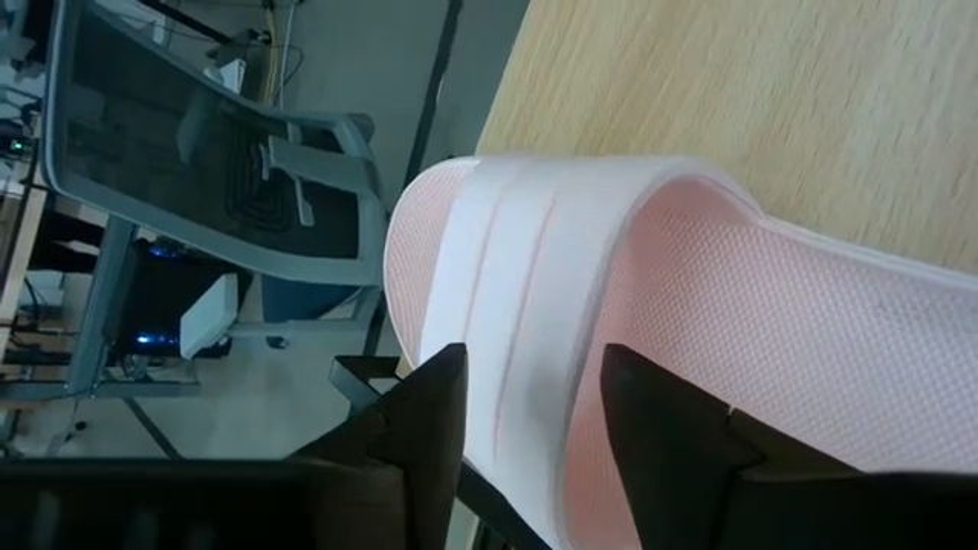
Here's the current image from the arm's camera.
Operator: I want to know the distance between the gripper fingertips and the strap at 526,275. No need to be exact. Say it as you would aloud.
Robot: two centimetres
